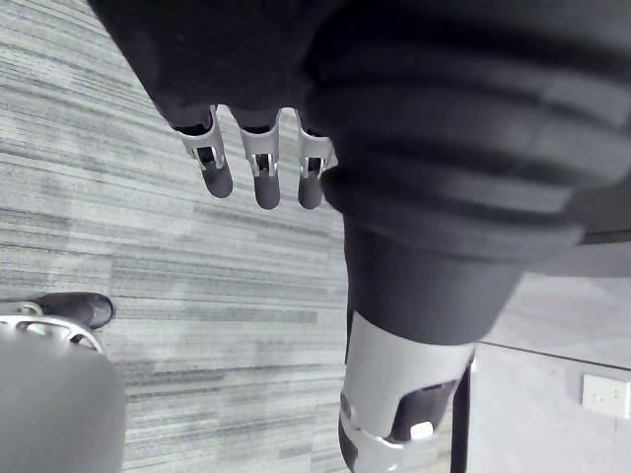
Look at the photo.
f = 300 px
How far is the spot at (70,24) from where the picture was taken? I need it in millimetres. Approximately 527 millimetres
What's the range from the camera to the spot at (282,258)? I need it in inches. Approximately 28.7 inches
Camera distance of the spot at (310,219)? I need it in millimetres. Approximately 777 millimetres
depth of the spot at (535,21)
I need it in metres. Approximately 0.038 metres
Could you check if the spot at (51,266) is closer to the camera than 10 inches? Nope
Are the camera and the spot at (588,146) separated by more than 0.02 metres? Yep
